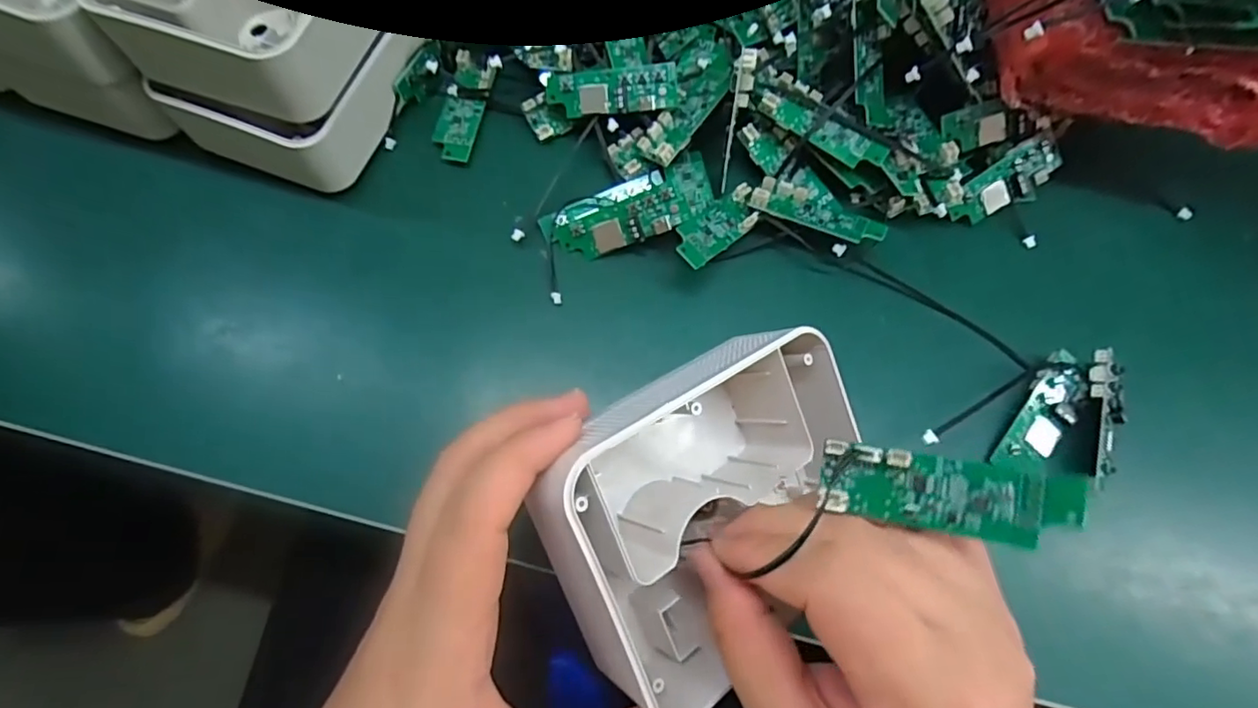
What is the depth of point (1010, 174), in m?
0.32
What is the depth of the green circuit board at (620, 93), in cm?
31.8
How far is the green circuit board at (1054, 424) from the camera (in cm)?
28.9
